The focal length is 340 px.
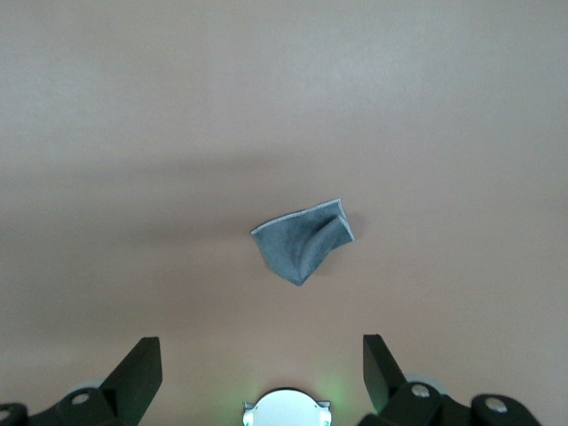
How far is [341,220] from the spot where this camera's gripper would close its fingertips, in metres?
0.44

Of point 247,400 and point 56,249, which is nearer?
point 56,249

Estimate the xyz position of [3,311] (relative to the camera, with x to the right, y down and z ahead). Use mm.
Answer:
(-573, 196, 689)

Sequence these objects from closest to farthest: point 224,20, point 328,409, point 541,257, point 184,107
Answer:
point 224,20
point 184,107
point 541,257
point 328,409

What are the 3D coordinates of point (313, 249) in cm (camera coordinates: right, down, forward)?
(4.7, 6.1, 59.2)

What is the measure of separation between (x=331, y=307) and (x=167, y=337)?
0.34m

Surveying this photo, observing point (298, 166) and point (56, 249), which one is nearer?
point (298, 166)

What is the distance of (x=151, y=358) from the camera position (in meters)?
0.14

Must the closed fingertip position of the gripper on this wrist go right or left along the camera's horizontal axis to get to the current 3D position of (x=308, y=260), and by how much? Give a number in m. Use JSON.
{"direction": "right", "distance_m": 0.049}

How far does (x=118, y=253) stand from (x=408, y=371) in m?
0.63

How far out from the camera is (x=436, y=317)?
0.67m

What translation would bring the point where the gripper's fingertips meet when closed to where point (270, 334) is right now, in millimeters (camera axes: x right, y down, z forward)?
(-22, 183, 531)

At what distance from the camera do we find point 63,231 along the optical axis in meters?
0.64

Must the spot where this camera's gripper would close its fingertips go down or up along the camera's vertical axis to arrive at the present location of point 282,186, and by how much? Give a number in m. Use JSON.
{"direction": "up", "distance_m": 0.108}

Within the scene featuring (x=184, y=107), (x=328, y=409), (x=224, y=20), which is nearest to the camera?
(x=224, y=20)

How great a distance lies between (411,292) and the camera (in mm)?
658

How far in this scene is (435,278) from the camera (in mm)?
648

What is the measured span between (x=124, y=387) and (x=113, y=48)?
1.896 feet

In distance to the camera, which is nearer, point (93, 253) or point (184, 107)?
point (184, 107)

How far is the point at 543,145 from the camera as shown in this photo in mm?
569

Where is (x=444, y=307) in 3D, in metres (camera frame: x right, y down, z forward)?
(0.308, 0.182, 0.666)

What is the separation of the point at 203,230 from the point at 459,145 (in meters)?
0.47

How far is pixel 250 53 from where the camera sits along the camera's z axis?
1.767ft

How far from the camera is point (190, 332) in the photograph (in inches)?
27.36

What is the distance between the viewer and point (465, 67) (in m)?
0.54

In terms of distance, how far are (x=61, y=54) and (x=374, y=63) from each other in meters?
0.50
